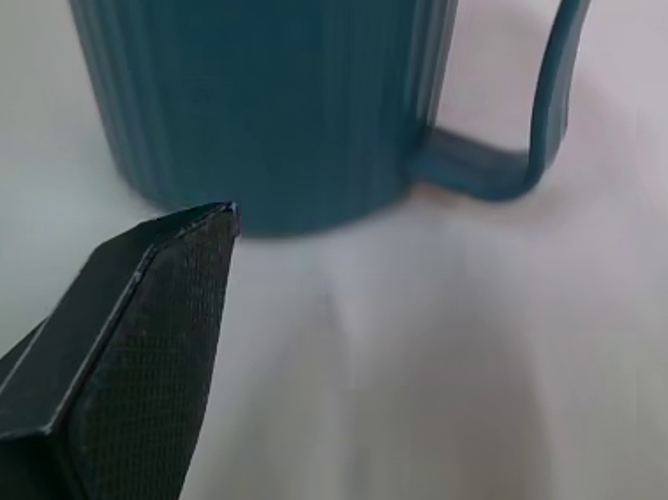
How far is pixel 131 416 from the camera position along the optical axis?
0.07m

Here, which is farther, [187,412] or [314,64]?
[314,64]

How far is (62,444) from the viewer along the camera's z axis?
0.06m

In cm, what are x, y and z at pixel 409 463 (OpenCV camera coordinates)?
(1.3, 3.5, 11.8)

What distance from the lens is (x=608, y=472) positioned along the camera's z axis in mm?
116

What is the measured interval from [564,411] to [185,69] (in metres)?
0.09

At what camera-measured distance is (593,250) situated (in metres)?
0.15

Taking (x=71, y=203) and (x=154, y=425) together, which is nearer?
(x=154, y=425)

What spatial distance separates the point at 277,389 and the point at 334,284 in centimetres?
2.6

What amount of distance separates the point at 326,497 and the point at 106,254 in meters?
0.06

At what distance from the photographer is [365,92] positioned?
5.06 inches

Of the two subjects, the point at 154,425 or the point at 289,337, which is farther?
the point at 289,337

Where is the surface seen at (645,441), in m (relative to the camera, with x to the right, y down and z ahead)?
(0.054, 0.033, 0.119)

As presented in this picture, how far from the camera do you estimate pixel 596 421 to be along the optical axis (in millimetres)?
123

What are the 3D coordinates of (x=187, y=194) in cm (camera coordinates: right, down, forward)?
(-2.9, -1.2, 14.5)

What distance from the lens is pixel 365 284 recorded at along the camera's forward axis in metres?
0.14

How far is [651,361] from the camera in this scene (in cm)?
13.0

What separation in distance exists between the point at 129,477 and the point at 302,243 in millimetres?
84

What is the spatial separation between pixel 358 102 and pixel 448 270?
4.1 centimetres

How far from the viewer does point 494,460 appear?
0.12 m

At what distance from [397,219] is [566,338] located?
0.04m
